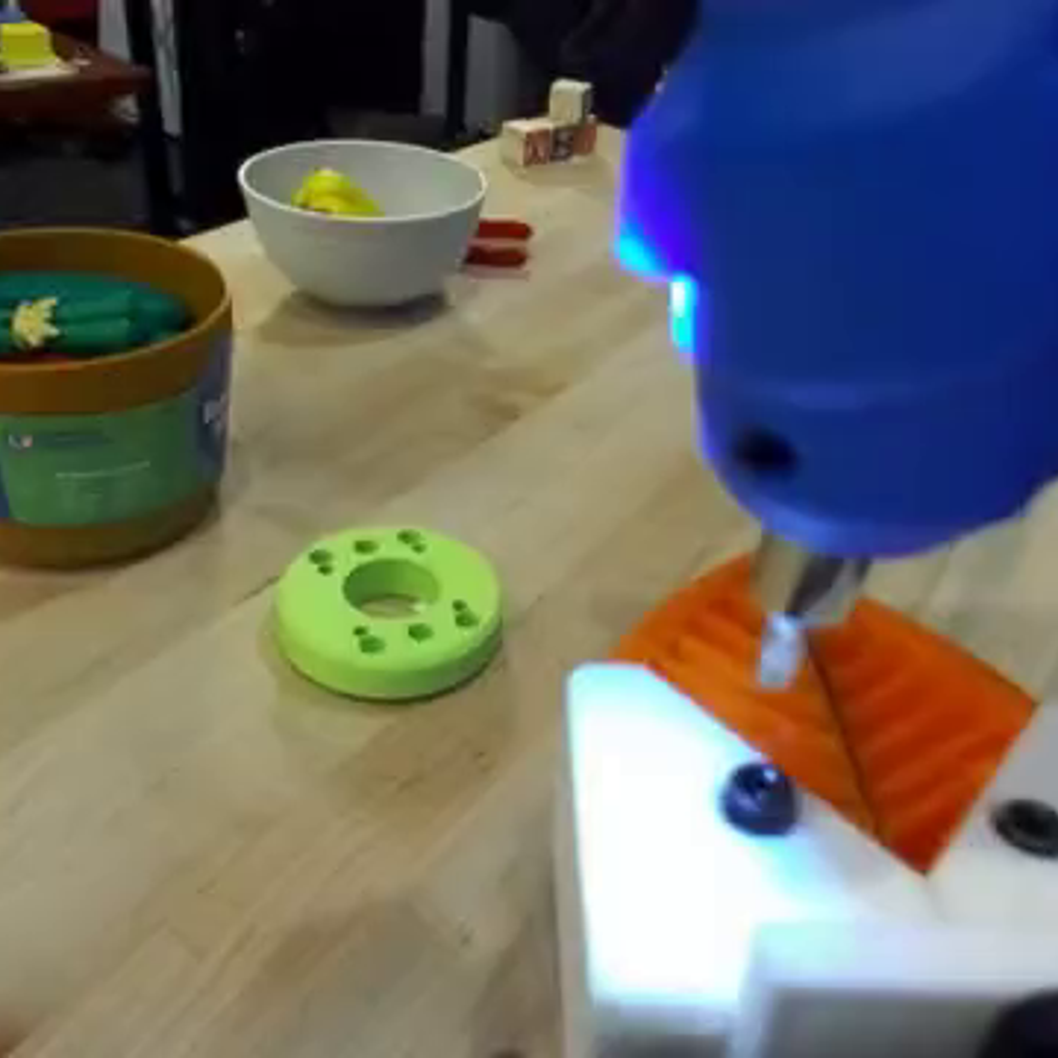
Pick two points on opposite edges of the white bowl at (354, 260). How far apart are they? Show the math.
True size: about 12.8 cm
Opposite edges: (254, 223), (474, 223)
Size in the image = 474 - 254 = 220 px
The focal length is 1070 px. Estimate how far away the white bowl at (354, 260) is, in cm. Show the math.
Depth = focal length * true size / size in the image = 1070 * 12.8 / 220 = 62.3 cm
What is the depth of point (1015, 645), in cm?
45.4
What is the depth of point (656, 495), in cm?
52.7
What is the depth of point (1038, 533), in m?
0.526
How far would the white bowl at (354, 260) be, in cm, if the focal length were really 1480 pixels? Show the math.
Depth = focal length * true size / size in the image = 1480 * 12.8 / 220 = 86.1 cm
